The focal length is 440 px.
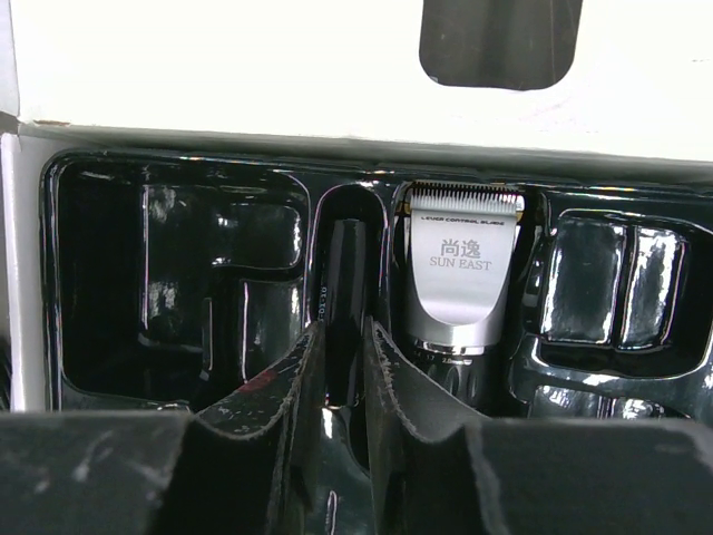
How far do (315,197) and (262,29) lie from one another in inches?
2.18

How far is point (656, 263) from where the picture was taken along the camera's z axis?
150mm

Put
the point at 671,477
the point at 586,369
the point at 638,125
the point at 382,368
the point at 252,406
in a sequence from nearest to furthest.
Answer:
the point at 671,477 < the point at 252,406 < the point at 382,368 < the point at 638,125 < the point at 586,369

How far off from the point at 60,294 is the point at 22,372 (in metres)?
0.035

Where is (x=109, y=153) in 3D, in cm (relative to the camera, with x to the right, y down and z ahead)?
(-9.1, -4.4, 16.0)

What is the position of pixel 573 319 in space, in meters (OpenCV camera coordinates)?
(0.078, 0.017, 0.156)

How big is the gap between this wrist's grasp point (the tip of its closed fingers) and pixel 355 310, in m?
0.013

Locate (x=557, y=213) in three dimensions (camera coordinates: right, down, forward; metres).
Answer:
(0.070, -0.020, 0.151)

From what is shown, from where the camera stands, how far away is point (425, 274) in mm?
158

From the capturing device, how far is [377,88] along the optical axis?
0.443 ft

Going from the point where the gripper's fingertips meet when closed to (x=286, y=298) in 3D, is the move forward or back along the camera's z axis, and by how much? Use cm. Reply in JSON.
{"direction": "forward", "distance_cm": 4.8}

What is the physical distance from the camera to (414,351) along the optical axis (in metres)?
0.161

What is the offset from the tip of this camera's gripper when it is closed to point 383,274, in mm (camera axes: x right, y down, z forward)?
(13, -19, 8)

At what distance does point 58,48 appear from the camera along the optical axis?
146 millimetres

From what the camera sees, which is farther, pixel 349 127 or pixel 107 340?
pixel 107 340

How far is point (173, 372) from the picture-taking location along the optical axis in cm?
19.8

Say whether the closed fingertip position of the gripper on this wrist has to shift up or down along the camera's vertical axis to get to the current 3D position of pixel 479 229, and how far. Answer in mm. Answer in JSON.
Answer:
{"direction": "up", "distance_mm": 35}

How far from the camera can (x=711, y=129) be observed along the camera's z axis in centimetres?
12.3

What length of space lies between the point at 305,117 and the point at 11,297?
135mm

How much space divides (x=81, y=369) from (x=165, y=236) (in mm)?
68

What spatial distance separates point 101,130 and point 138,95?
0.021 m

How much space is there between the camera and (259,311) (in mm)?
199

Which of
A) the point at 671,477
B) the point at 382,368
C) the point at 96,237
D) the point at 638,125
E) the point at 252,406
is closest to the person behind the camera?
the point at 671,477

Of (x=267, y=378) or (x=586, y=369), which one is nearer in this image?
(x=267, y=378)

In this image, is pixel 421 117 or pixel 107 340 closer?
pixel 421 117

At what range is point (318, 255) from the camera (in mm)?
159

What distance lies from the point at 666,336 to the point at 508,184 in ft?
0.255
